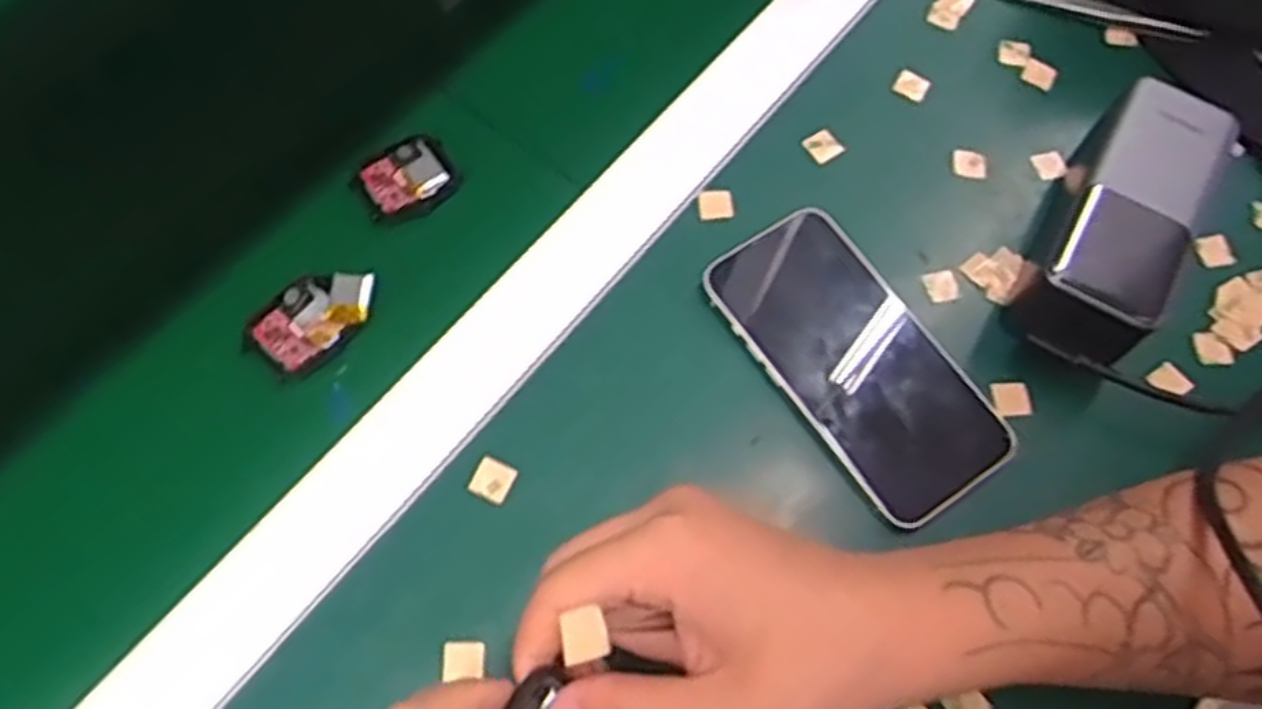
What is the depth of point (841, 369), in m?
0.426
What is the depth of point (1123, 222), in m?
0.418
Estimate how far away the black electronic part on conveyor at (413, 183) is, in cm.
46.4
